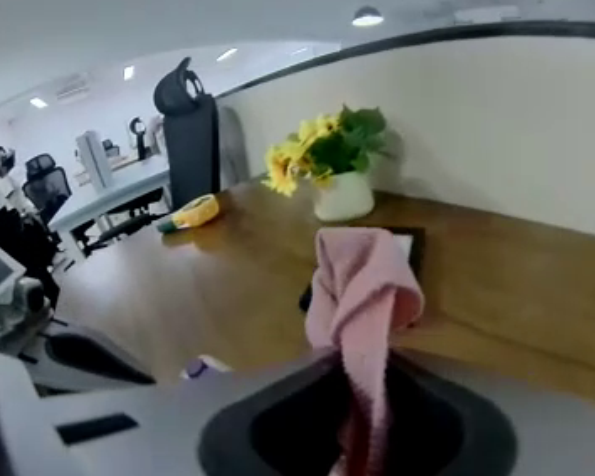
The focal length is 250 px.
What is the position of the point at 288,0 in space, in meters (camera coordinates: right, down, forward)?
(-0.383, -3.658, 3.129)

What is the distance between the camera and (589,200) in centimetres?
18.5

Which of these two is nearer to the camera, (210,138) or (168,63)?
(210,138)

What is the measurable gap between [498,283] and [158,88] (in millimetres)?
1210

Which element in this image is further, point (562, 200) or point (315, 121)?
point (315, 121)

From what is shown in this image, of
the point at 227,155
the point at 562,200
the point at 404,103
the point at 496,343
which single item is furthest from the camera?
the point at 227,155

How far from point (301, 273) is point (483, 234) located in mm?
246

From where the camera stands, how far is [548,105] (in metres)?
0.184

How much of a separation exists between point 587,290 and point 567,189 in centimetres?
14.7

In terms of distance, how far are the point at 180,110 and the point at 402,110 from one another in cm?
83.0

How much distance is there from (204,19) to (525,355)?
14.698ft

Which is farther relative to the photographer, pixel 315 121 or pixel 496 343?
pixel 315 121

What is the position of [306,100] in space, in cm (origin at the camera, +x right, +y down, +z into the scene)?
(0.9, -30.6, 52.7)

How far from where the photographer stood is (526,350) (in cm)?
14.1

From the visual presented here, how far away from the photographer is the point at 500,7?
8.559ft

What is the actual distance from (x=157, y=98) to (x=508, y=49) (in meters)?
1.155

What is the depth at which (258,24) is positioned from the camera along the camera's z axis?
3279 millimetres

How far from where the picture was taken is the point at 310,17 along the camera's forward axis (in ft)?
11.333

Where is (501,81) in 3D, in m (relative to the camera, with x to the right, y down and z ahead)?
(0.250, -0.203, 0.219)

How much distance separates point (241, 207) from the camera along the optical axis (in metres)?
0.573

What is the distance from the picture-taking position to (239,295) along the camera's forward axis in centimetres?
31.7

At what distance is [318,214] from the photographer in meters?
0.427

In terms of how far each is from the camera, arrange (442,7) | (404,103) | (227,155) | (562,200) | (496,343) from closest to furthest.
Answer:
(496,343)
(562,200)
(404,103)
(227,155)
(442,7)
